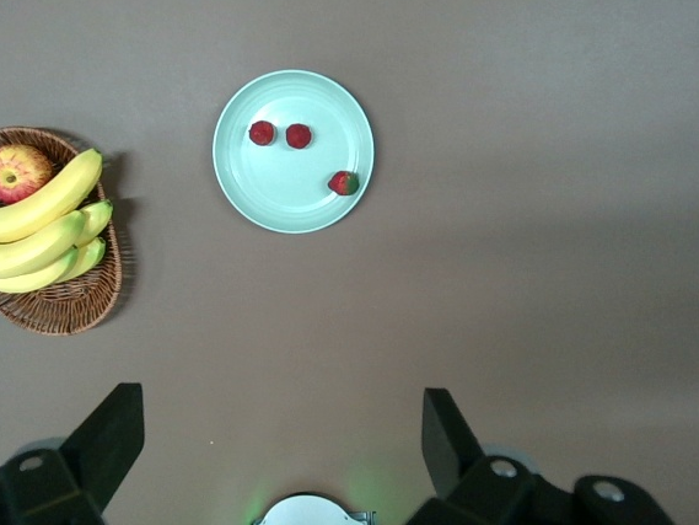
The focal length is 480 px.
Q1. Quick check: width of the plate?
A1. Roughly 0.201 m.

Q2. What's the 3D distance the plate near (285, 192) to the berries near (262, 133)?
A2. Roughly 0.082 m.

